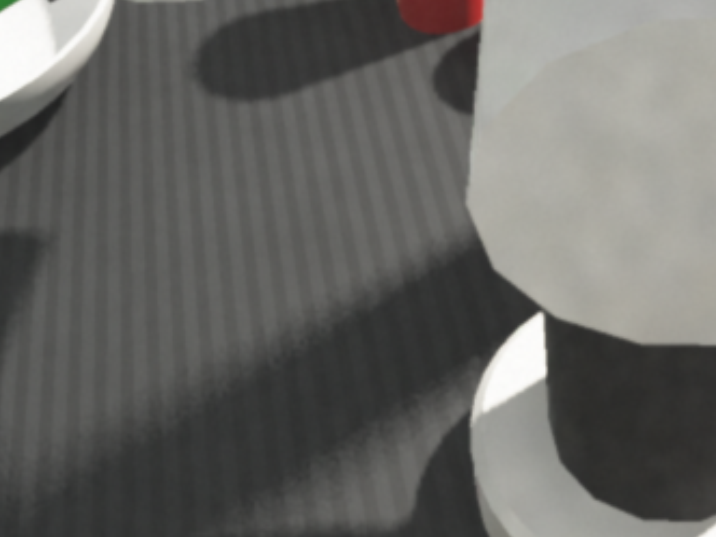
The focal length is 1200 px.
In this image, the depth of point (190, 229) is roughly 52.1 centimetres.
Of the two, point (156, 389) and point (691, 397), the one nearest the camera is point (691, 397).
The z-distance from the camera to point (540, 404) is 39.3 centimetres.
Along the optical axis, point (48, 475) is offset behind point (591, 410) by 11.2 centimetres.
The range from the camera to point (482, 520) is 40.8 centimetres.
